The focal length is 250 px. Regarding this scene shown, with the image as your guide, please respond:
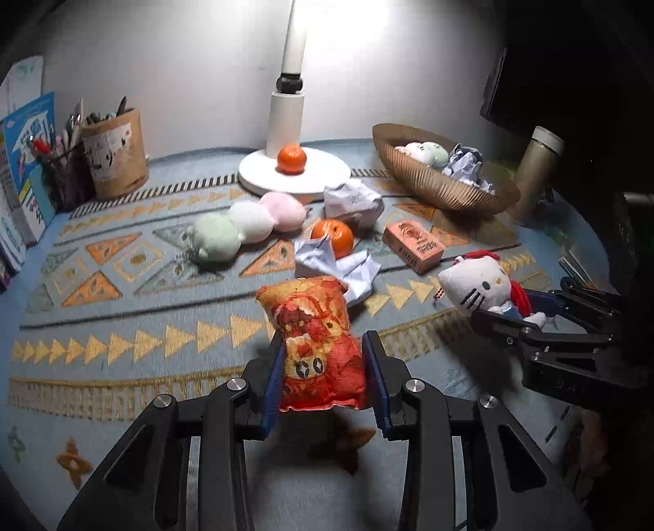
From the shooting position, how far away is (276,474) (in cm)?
10.9

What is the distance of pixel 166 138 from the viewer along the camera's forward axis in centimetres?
30.7

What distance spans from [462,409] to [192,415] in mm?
88

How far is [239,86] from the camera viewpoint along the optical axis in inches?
11.52

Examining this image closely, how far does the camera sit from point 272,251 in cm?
23.1

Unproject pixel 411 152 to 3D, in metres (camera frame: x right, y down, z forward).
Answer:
(0.126, -0.173, 0.318)

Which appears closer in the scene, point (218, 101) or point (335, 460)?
point (335, 460)

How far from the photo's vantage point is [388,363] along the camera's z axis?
0.089 meters

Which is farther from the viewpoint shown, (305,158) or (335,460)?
(305,158)

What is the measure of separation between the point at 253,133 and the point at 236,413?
0.413 metres

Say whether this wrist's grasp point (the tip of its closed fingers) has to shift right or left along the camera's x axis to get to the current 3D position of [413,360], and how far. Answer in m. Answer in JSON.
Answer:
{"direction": "right", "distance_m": 0.068}

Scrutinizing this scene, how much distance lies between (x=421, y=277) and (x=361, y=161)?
0.888ft

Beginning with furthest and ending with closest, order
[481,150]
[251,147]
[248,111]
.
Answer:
1. [481,150]
2. [251,147]
3. [248,111]

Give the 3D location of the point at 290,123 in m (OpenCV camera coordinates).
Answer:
(-0.047, -0.203, 0.297)

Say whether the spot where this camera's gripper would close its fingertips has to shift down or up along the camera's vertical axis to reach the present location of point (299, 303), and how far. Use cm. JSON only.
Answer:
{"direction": "up", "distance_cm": 2.0}

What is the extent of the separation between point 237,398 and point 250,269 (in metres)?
0.153

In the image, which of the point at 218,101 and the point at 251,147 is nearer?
the point at 218,101

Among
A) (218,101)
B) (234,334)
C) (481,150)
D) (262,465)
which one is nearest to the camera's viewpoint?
(262,465)

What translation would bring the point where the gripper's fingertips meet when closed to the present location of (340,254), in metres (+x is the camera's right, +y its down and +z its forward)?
(0.014, -0.050, 0.086)

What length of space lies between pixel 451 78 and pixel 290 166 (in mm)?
418

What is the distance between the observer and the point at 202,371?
0.475 feet

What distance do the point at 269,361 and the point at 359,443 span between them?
92mm

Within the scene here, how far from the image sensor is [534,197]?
0.335 metres

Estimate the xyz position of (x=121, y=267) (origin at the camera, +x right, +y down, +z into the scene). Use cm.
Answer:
(-19.9, -0.5, 18.8)

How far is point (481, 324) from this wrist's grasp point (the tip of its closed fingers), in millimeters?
112

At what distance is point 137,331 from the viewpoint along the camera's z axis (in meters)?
0.152

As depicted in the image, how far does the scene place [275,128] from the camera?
30.1cm
